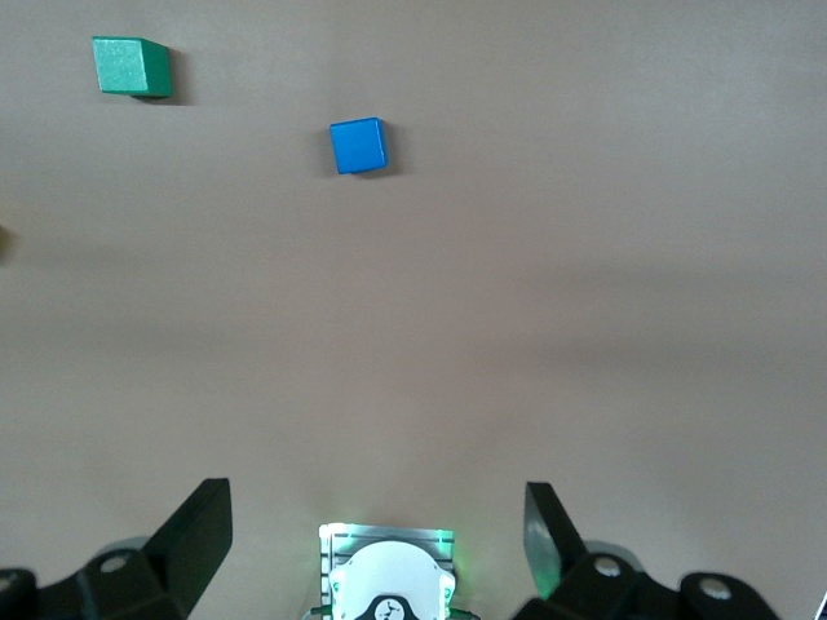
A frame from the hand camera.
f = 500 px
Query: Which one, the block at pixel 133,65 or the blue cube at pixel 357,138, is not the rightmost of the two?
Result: the block
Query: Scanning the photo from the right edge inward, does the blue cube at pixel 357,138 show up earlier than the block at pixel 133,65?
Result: yes
